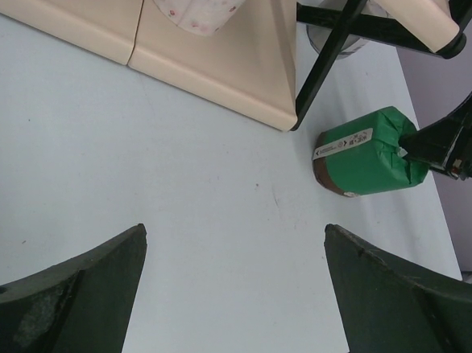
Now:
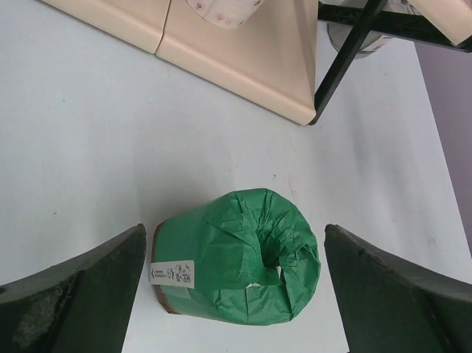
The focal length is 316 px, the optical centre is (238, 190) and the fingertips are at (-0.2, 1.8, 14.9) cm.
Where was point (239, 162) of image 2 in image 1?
[220, 174]
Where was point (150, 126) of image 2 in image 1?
[124, 142]
